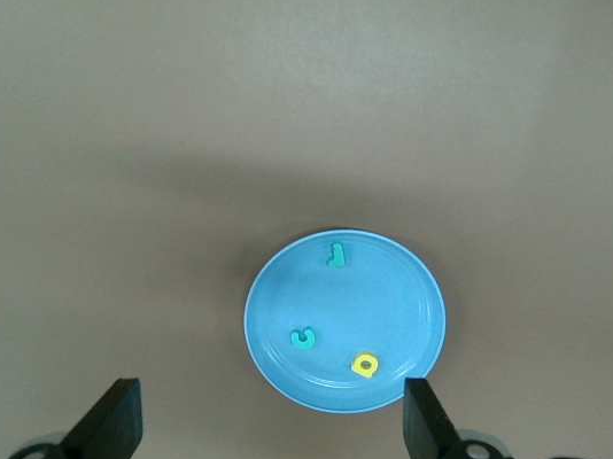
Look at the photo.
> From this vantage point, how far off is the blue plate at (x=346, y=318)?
about 45.9 centimetres
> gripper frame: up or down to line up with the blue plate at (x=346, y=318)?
down
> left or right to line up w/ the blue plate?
right
